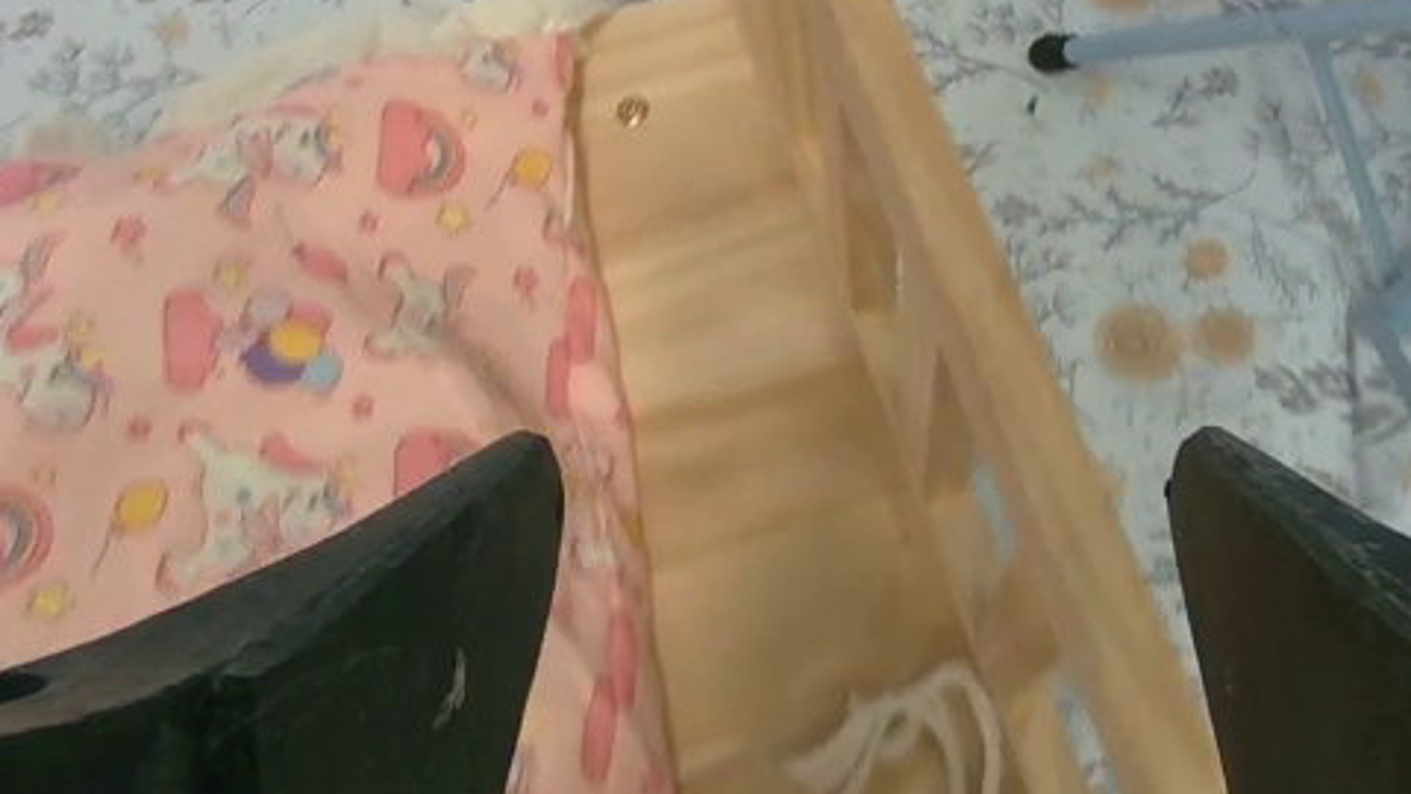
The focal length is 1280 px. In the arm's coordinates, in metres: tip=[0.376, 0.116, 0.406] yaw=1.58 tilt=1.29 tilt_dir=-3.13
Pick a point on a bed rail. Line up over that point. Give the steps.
Bed rail: at (1053, 601)
Spot straight below the gripper: (878, 716)
Error right in the picture ≈ 0.035 m
Error up in the picture ≈ 0.003 m
Picture right, in the arm's axes = (cos(yaw), sin(yaw)) = (cos(1.58), sin(1.58)) = (-0.009, 1.000)
Picture up, in the arm's axes = (-sin(yaw), cos(yaw)) = (-1.000, -0.009)
Move = error right * picture right + error up * picture up = 0.035 * (-0.009, 1.000) + 0.003 * (-1.000, -0.009) = (-0.003, 0.035) m
New position = tip + move = (0.376, 0.116) + (-0.003, 0.035) = (0.373, 0.151) m
Distance to move = sqrt((-0.003)^2 + 0.035^2) = 0.035 m
Lined up already (within 0.02 m)? 0.035 >= 0.02, so no
